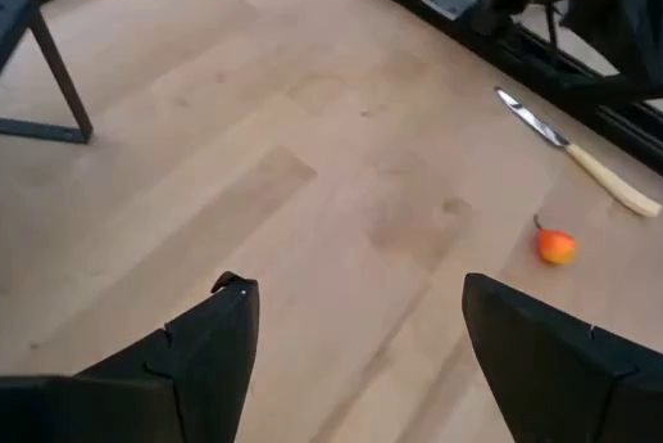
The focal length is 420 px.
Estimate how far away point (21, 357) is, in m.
0.284
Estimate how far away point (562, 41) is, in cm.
54.0
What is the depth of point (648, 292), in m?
0.394
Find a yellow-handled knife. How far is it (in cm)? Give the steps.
Position in the image: (627, 194)
Endpoints: (507, 106), (656, 215)
Span in pixels = √((656 − 507)² + (215 − 106)²) = 185 px
Physical span ≈ 19.3 cm
Depth = focal length × physical span ÷ span in pixels = 420 × 19.3 ÷ 185 = 43.8 cm
